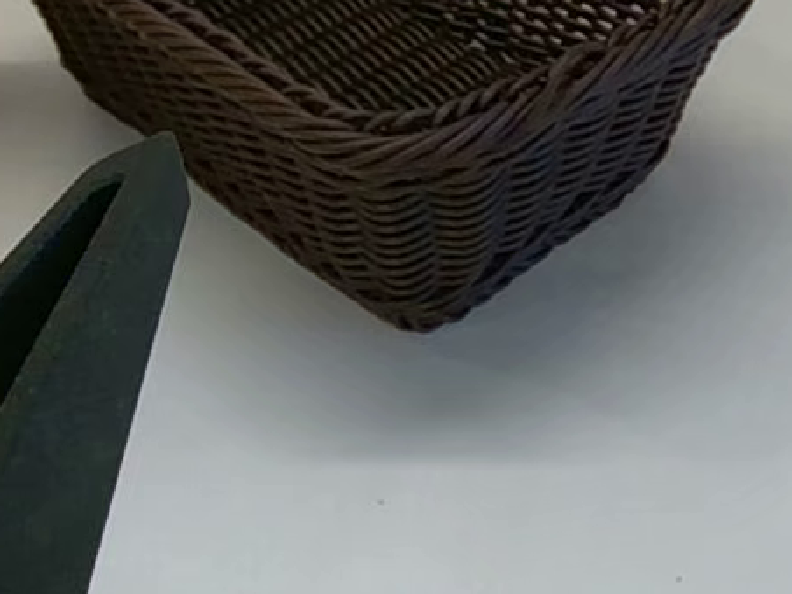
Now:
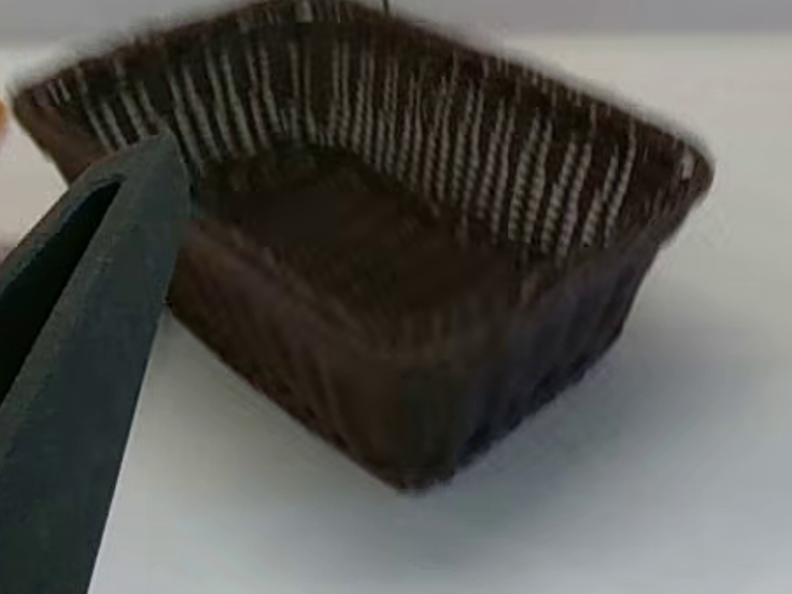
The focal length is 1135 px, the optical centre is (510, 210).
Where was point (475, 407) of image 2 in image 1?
[494, 222]
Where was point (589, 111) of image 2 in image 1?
out of view
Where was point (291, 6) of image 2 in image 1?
out of view
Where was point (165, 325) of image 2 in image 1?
[130, 139]
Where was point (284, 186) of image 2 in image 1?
out of view
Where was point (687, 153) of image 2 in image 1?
out of view
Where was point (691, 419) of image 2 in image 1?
[751, 251]
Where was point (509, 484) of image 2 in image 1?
[533, 321]
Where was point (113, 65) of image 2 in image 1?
out of view
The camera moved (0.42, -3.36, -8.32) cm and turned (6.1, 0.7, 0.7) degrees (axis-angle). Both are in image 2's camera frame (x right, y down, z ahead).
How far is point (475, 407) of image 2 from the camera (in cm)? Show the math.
In image 1: (494, 222)
Lens distortion: small
Corrected for the turn = (494, 222) rotated by (-6.1, -0.7, -0.7) degrees = (481, 344)
Parallax in y = 344 - 407 = -63 px
Pixels from centre = 344 - 210 = 134 px
Depth = (focal length * move down - pixels from centre * move ahead) / parallax = (1135 * (-3.36) - 134 * (-8.32)) / (-63) = (-3813.6 - (-1114.88)) / (-63) = -2698.72 / (-63) = 42.8 cm
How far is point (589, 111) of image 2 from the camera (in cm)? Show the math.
In image 1: out of view, so can't triangulate
Depth: about 51.9 cm
